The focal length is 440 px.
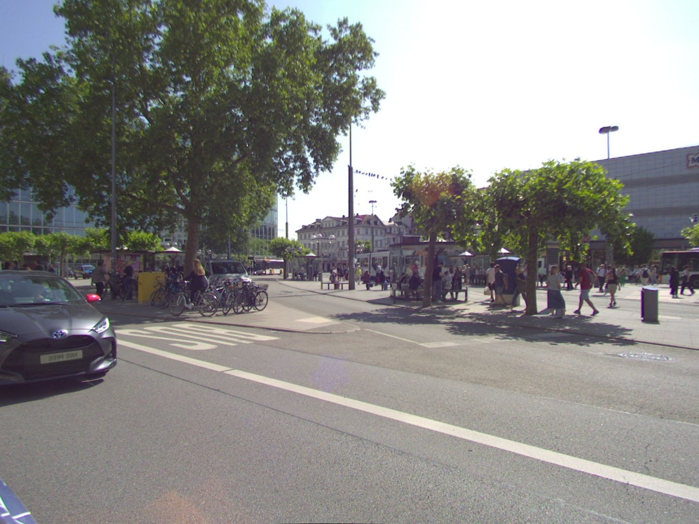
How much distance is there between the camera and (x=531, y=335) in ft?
35.8

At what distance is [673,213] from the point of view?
5421cm

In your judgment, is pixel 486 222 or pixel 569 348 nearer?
pixel 569 348

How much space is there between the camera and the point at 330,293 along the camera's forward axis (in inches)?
1057

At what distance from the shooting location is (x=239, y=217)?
1176 inches

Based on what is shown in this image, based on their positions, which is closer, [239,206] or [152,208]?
[152,208]

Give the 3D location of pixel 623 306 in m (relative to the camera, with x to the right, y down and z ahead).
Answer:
(12.00, 1.89, 19.62)

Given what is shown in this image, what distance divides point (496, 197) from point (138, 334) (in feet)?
39.0

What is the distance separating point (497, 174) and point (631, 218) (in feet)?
13.7

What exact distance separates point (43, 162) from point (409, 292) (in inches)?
753

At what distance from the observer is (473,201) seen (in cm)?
1704

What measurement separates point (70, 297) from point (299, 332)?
5245 mm

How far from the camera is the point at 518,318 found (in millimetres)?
14201

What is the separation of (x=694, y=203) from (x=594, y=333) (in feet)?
181

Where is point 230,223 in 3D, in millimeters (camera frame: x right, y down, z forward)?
(-6727, -2096, 24429)

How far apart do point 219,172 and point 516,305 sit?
16.7 m

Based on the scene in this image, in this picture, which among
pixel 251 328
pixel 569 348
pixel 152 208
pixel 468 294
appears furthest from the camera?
pixel 152 208

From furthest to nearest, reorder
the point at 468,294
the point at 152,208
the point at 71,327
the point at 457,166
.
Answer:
the point at 152,208
the point at 468,294
the point at 457,166
the point at 71,327

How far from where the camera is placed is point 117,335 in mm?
9966

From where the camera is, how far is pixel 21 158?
881 inches

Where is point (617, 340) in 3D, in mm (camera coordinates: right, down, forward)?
(6088, 1734, 10175)

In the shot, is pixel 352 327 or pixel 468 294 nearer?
pixel 352 327

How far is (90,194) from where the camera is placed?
77.8ft
